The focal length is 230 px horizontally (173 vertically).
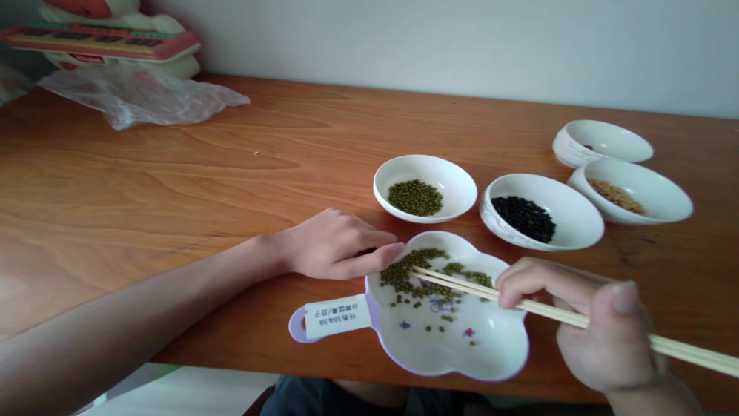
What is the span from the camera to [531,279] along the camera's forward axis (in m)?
0.16

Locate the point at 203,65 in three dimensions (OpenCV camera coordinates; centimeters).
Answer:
(-35.7, -40.7, 43.5)

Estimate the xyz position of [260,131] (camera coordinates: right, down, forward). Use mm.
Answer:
(-185, -173, 365)

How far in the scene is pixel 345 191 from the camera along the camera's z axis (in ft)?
1.03

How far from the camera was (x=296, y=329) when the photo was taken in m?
0.19

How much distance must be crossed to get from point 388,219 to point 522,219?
165mm

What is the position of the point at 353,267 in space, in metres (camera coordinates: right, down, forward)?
(-0.014, 0.066, 0.210)

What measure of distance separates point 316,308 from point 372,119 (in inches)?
15.23

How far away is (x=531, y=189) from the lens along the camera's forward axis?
11.69 inches

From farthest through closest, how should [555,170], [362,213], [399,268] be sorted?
[555,170]
[362,213]
[399,268]

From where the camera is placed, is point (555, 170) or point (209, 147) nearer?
point (209, 147)

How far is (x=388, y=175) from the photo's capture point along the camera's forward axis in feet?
0.92

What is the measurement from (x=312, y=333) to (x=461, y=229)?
0.22 m

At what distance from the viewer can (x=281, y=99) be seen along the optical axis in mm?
412

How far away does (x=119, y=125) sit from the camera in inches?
12.78

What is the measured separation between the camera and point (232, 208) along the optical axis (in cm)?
28.5

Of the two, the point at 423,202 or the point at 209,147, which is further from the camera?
the point at 209,147

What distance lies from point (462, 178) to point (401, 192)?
0.08m

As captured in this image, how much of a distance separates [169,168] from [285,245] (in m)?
0.25

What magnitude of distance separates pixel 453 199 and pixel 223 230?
0.907 ft

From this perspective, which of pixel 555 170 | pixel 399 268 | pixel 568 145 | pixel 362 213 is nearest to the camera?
pixel 399 268

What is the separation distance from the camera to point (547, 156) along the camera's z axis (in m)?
0.40
